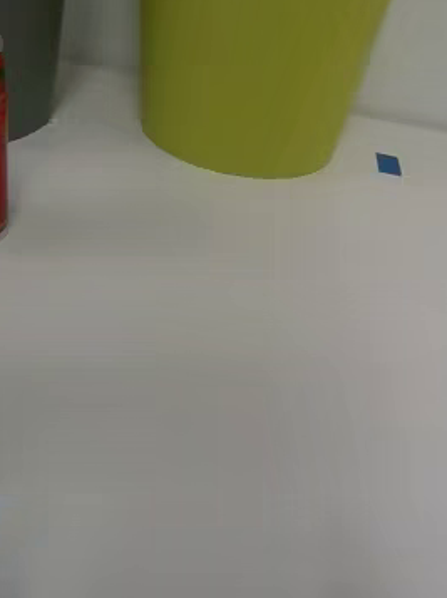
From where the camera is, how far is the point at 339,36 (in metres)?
0.410

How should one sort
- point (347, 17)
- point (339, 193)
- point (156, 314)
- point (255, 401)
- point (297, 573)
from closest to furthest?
point (297, 573) → point (255, 401) → point (156, 314) → point (347, 17) → point (339, 193)

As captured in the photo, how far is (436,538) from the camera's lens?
0.822 feet

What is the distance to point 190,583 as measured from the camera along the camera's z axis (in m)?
0.222

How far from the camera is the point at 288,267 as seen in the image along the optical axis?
1.256 feet

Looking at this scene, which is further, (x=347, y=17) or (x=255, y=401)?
(x=347, y=17)

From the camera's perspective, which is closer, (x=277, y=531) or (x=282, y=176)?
(x=277, y=531)

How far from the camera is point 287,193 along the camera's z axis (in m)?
0.456

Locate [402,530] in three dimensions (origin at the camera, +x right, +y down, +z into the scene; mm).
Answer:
(68, 88, 251)

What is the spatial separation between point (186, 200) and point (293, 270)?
0.301 feet

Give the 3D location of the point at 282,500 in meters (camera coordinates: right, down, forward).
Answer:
(0.023, 0.077, 0.253)

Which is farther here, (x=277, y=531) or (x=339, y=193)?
(x=339, y=193)

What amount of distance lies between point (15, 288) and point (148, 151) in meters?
0.183

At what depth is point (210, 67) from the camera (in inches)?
16.46

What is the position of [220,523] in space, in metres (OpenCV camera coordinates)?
(-0.001, 0.082, 0.241)

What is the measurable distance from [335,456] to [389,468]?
2.3cm

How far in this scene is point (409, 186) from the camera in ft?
1.625

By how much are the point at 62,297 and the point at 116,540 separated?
137 mm

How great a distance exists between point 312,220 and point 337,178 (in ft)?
0.236

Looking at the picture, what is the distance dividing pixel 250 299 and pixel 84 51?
1.166 feet

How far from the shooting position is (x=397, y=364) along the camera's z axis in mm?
329

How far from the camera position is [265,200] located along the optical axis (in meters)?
0.442

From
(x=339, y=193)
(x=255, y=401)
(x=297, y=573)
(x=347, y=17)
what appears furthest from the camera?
(x=339, y=193)
